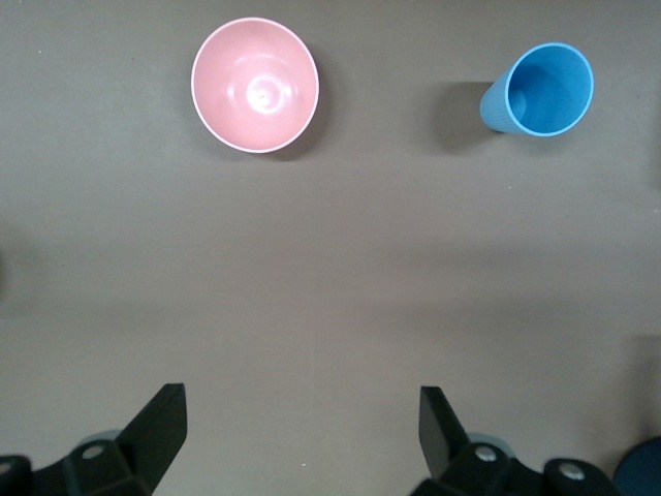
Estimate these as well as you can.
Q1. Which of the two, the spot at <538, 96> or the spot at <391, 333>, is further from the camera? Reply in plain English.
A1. The farther one is the spot at <391, 333>.

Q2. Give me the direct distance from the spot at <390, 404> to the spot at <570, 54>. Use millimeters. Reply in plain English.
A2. About 461 millimetres.

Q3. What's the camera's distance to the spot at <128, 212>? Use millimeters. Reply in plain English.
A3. Depth: 505 millimetres.

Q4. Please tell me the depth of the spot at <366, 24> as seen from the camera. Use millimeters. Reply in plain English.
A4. 459 millimetres, roughly.

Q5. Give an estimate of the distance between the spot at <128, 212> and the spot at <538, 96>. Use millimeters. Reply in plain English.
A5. Roughly 511 millimetres.

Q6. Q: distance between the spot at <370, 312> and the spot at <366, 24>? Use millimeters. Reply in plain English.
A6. I get 351 millimetres.

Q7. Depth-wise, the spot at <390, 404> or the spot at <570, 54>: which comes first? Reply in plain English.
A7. The spot at <570, 54> is closest.

